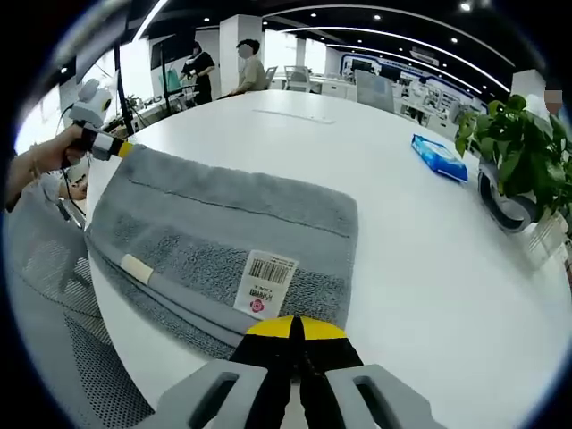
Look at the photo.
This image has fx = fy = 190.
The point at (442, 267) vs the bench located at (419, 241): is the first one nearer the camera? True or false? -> true
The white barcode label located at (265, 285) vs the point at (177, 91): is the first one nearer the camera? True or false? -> true
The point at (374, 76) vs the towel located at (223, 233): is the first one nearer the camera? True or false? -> false
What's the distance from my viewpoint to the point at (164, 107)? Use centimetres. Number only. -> 125.3
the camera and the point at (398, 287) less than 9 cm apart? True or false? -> false
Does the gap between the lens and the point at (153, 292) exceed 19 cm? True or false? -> false
